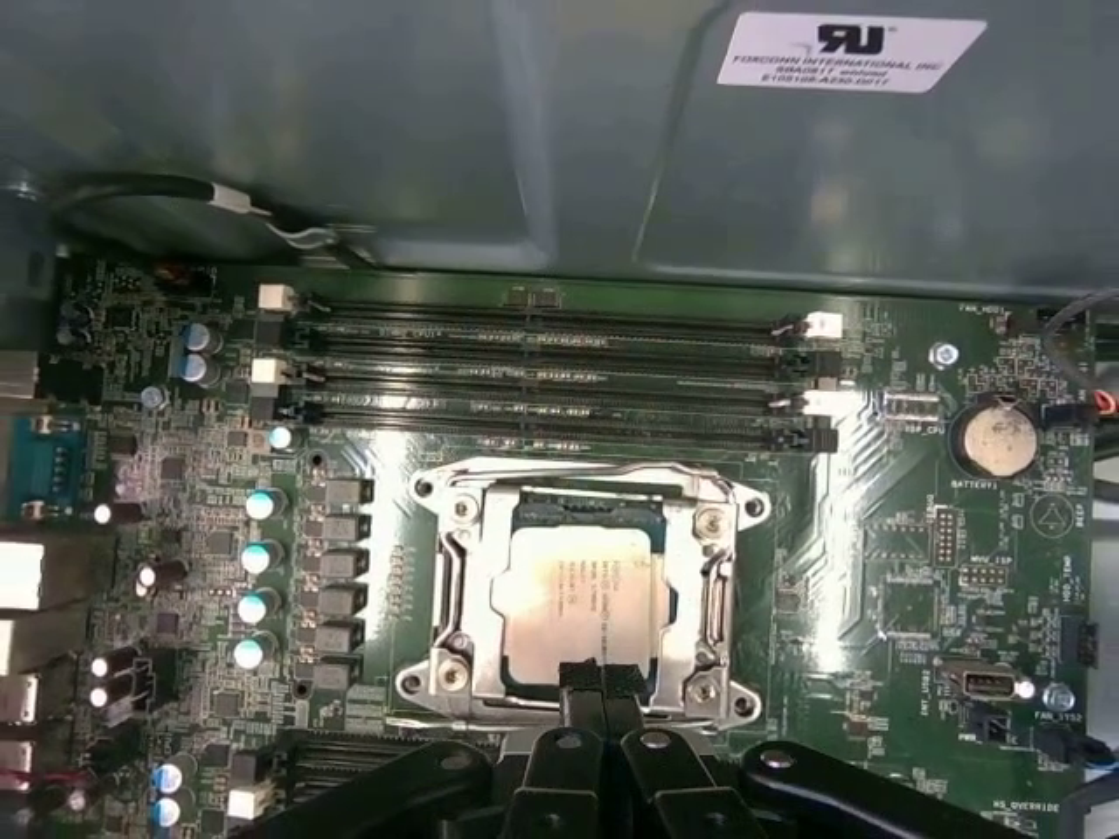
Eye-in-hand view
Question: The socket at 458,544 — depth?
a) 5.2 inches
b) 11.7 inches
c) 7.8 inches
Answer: c

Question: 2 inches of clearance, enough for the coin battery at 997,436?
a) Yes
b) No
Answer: a

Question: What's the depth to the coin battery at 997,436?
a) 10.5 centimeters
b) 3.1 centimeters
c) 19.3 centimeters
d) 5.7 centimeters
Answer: c

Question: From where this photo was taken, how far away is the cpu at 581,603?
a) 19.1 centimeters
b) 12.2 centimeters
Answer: a

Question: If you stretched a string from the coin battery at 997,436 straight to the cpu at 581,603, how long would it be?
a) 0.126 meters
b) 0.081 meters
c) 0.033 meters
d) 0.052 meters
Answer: a

